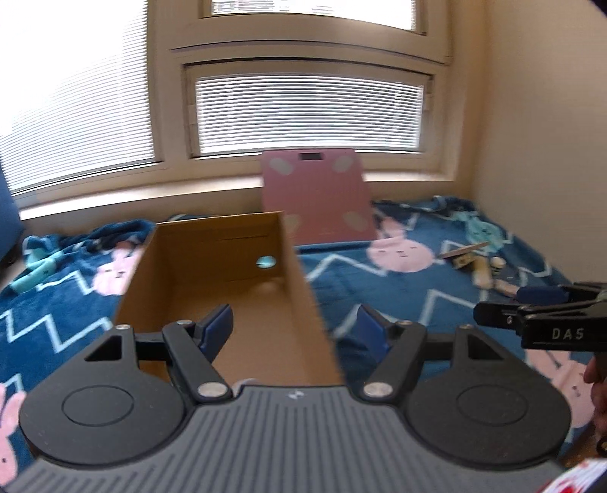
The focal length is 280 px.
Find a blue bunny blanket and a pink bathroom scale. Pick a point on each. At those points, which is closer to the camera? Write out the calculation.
Blue bunny blanket: at (398, 299), depth ≈ 46.6 cm
Pink bathroom scale: at (315, 197), depth ≈ 65.5 cm
Compare the depths: 46.6 < 65.5
Closer: blue bunny blanket
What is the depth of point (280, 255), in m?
0.49
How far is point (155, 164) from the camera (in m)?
0.67
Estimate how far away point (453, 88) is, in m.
0.67
